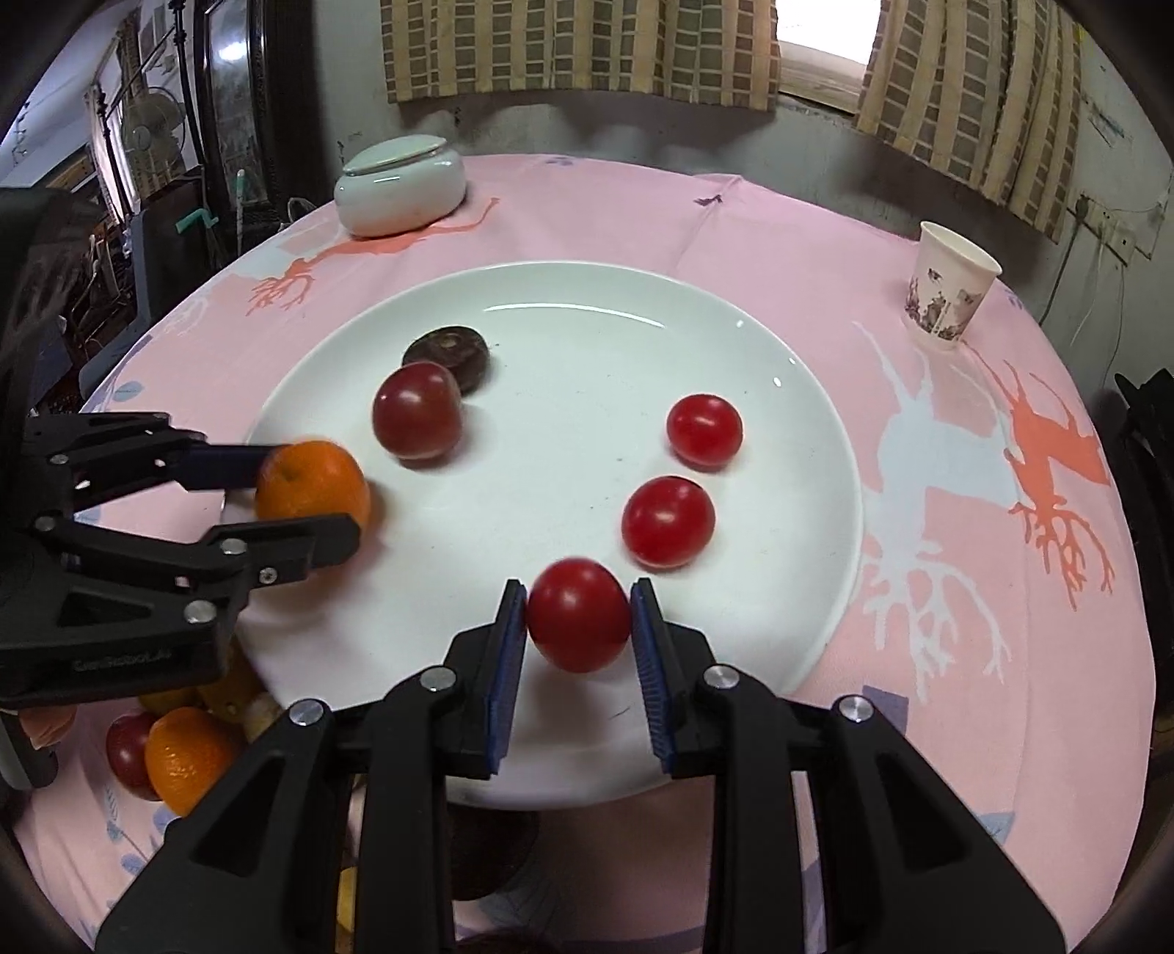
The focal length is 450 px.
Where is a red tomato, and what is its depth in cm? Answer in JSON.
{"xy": [579, 624], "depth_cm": 10.7}
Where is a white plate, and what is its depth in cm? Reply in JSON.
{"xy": [793, 439], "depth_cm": 17.8}
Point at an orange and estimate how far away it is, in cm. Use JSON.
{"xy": [312, 486], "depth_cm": 13.6}
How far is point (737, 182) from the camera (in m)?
0.427
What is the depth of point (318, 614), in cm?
14.0
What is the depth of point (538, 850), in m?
0.104
